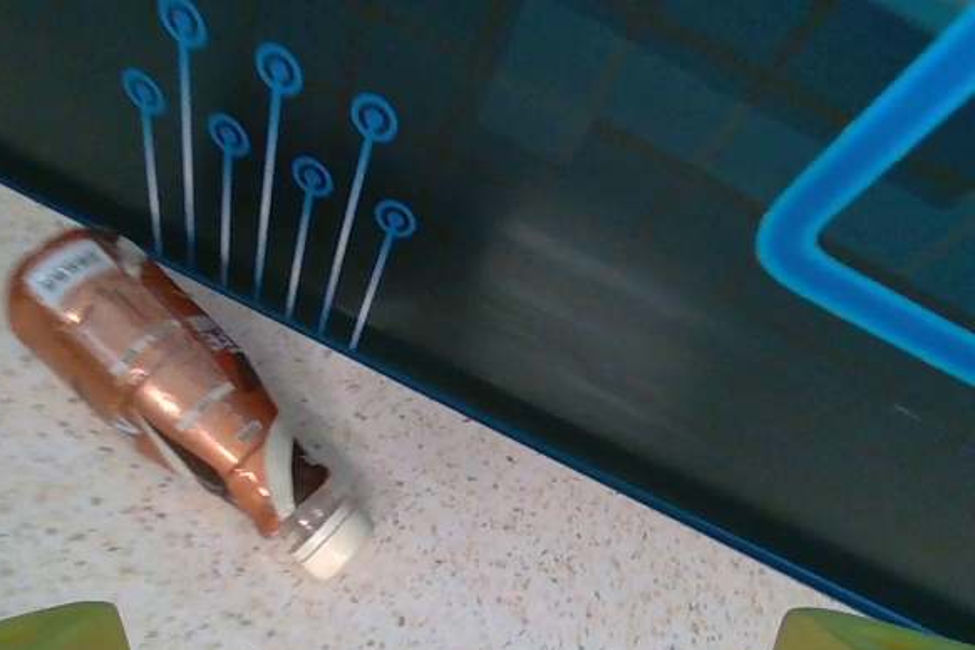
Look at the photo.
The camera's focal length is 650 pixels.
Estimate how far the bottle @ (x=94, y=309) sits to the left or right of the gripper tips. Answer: Left 12.8 cm.
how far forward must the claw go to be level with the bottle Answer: 15.4 cm.
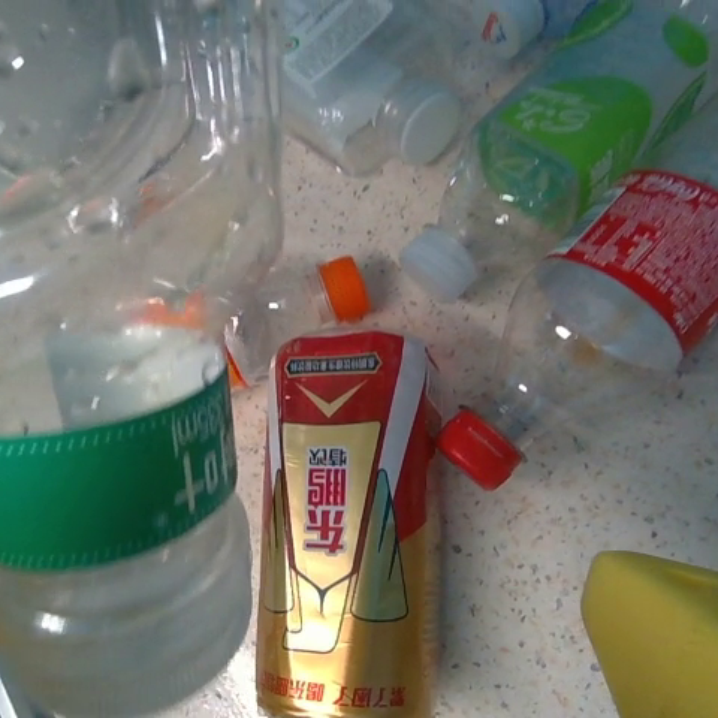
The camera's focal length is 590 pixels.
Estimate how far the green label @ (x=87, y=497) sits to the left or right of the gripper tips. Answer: Left 2.4 cm.
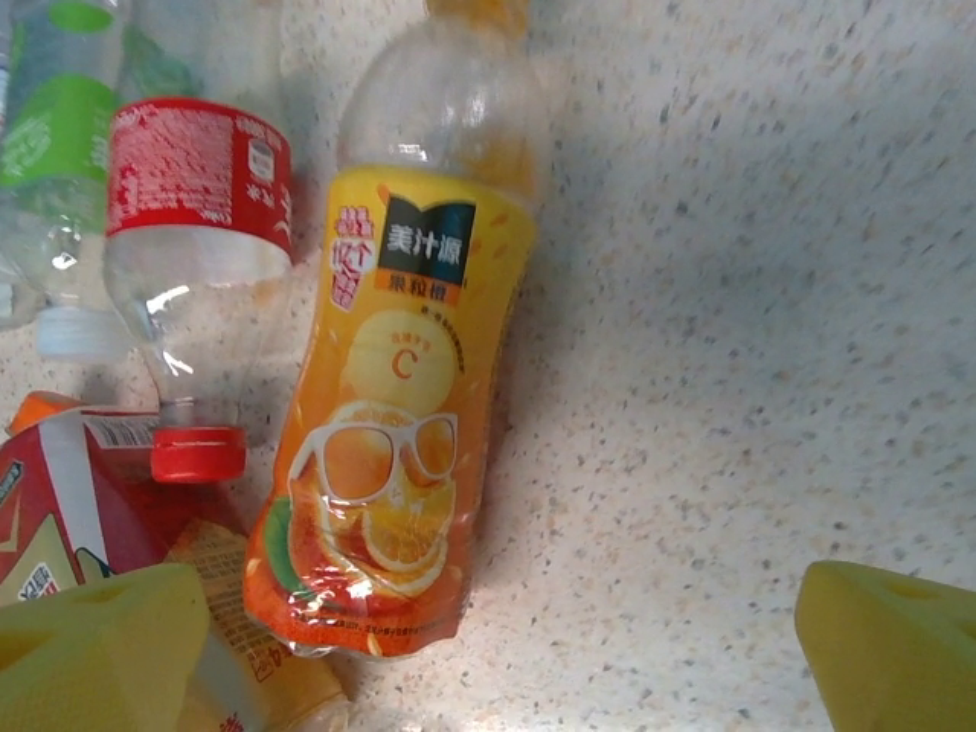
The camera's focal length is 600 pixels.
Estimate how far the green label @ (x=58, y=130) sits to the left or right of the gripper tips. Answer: Left 16.6 cm.
